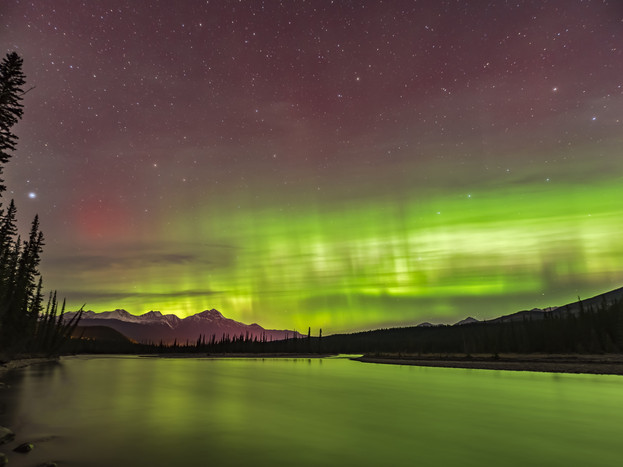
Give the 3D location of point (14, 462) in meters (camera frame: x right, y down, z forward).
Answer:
(-9.69, 7.47, 12.72)

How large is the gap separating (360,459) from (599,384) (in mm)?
45156

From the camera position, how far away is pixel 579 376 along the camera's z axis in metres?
57.5

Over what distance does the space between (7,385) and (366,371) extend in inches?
2159

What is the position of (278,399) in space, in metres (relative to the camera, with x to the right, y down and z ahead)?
(-2.97, 14.79, 35.34)

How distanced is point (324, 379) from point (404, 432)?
37.4 metres

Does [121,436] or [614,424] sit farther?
[614,424]

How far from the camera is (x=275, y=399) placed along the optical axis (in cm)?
3533

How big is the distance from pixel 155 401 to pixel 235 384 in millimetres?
17217

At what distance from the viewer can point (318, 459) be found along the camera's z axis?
1542 cm

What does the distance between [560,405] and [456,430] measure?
14.4 meters

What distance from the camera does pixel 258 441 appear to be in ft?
61.4

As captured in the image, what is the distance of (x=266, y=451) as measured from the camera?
16.8m

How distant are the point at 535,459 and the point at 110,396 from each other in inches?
1303

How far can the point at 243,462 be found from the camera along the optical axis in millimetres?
14830

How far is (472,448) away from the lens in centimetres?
1762

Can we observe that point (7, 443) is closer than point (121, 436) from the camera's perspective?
Yes

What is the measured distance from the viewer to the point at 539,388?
4248 centimetres

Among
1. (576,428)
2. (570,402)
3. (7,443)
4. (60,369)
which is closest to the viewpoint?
(7,443)

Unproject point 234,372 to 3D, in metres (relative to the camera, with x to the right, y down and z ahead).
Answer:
(-14.04, 25.25, 71.86)

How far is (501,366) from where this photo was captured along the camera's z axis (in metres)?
77.0

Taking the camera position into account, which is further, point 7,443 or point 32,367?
point 32,367

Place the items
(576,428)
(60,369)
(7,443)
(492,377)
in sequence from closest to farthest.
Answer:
(7,443)
(576,428)
(492,377)
(60,369)
